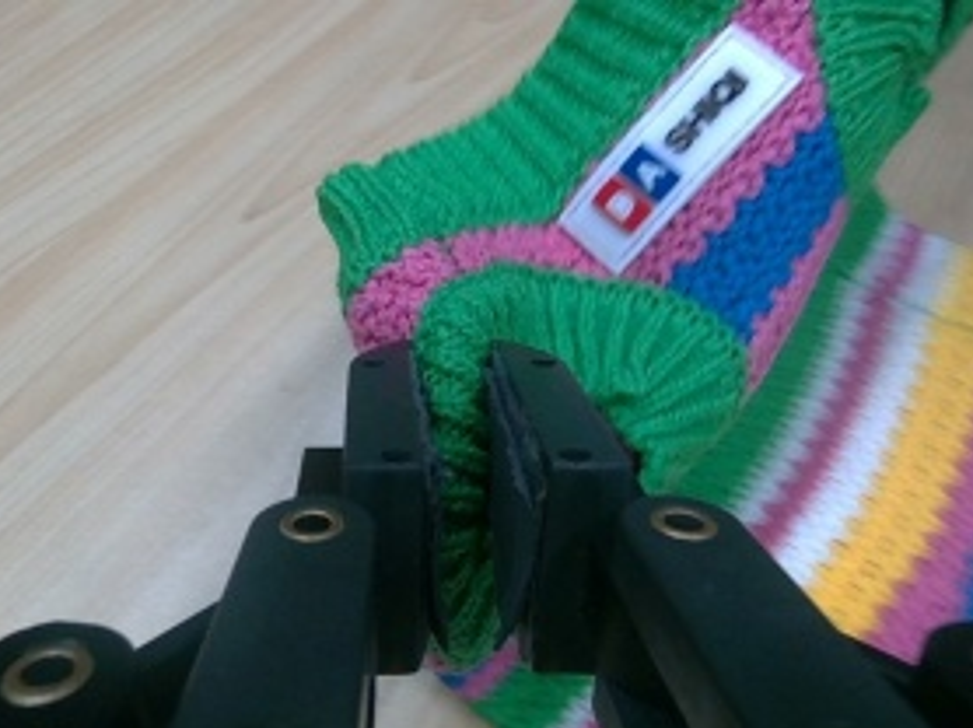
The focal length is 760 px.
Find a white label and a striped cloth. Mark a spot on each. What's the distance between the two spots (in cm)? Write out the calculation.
White label: at (736, 78), depth ≈ 10.7 cm
Striped cloth: at (922, 463), depth ≈ 16.3 cm
Offset in the image plane ≈ 8.8 cm
Depth offset = 16.3 − 10.7 = 5.6 cm
Total distance = √(offset in the image plane² + depth offset²) = √(8.8² + 5.6²) = 10.4 cm
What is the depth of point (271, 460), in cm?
17.9
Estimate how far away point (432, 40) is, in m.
0.256
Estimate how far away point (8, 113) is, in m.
0.251
